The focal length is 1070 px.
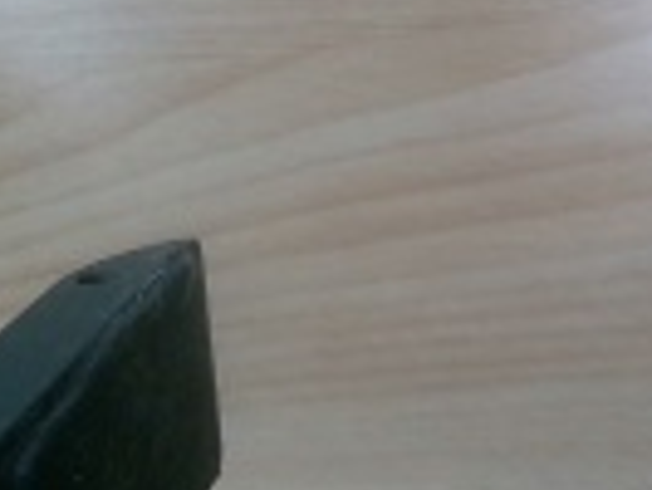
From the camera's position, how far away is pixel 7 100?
23.8 centimetres

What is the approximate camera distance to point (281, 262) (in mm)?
183

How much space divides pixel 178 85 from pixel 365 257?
67 millimetres

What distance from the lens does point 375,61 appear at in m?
0.209

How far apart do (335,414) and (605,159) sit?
6.1 centimetres

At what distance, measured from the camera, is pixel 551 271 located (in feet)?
0.536

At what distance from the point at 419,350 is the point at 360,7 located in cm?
8.9

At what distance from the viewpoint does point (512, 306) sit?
6.37 inches

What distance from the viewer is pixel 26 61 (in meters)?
0.245

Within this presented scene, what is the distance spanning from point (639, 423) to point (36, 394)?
9.1cm

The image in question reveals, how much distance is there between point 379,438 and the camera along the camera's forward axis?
0.155 meters

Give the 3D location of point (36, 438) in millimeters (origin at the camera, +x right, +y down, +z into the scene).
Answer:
(-18, 13, 74)

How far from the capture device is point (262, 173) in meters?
0.199

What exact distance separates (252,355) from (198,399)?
72mm

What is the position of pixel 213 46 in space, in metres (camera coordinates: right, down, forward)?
(-0.022, -0.041, 0.228)

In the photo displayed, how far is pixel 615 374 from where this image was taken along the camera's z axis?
14.8 centimetres

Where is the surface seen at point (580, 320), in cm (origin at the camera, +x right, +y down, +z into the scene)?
(3.8, 1.1, 15.6)
